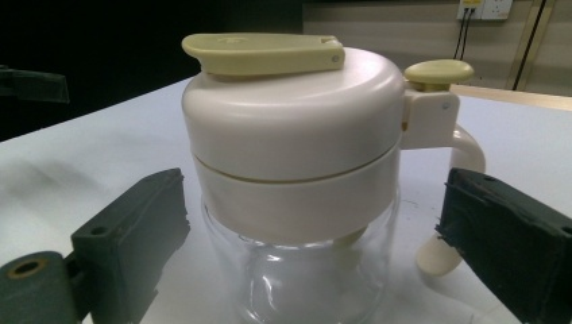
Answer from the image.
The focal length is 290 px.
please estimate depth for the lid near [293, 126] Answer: Roughly 7.6 centimetres from the viewpoint.
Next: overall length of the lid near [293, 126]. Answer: 6.5 centimetres.
